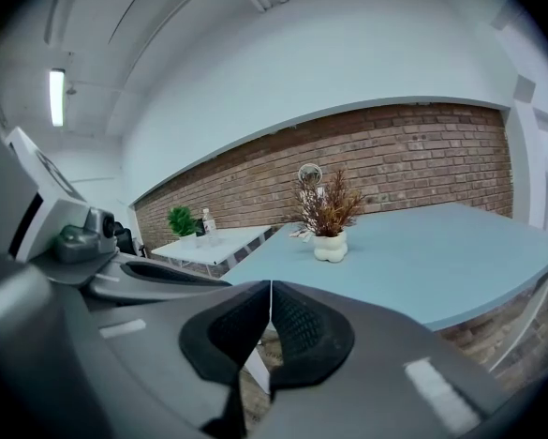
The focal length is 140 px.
Which of the two, pixel column 191, row 291 or pixel column 383, row 123, is further from the camera?

pixel column 383, row 123

At what distance from the camera does pixel column 322, row 202 appear?

about 0.351 m

Report the depth value at pixel column 336, row 189.

about 0.340 m

distance from pixel column 191, row 291 to pixel column 336, row 189?

about 0.358 m

Can you estimate how far pixel column 383, row 123 is from pixel column 322, row 202?

about 0.822 m

